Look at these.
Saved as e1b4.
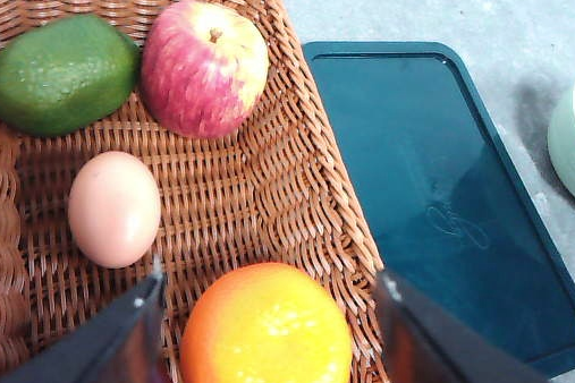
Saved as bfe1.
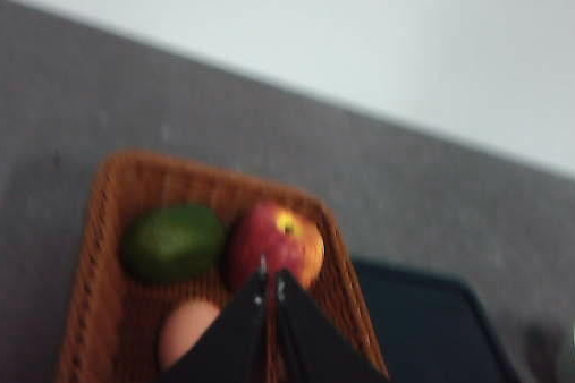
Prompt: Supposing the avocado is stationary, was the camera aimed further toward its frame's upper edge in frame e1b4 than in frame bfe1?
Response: No

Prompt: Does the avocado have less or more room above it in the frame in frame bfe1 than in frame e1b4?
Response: More

